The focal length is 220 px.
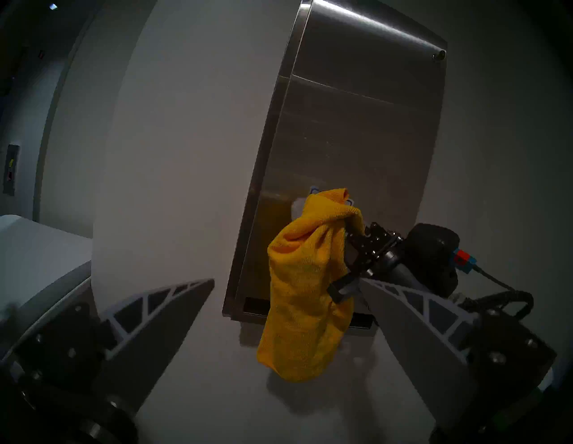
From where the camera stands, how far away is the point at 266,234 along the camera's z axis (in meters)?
0.369

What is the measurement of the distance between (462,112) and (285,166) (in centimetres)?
47.1

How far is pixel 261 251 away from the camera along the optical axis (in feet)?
1.225

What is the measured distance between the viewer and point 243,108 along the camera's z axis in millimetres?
370

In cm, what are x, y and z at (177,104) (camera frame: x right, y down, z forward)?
(-19.2, -21.0, 35.6)

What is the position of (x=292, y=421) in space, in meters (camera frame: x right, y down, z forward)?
(0.018, 0.525, 0.499)

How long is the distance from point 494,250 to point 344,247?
601mm

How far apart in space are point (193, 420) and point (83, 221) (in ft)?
2.221

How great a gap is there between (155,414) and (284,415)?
338 millimetres

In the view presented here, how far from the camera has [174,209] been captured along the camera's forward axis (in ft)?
1.259

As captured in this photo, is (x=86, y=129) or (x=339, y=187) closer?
(x=339, y=187)

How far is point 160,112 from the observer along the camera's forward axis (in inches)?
13.95

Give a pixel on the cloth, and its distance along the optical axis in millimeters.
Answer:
[304,284], 242 millimeters

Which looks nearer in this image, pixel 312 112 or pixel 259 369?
pixel 312 112

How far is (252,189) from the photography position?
36.9 centimetres

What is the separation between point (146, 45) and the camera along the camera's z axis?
1.080ft

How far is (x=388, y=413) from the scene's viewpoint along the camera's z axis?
21.40 inches

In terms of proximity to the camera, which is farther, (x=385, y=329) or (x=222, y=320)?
(x=222, y=320)
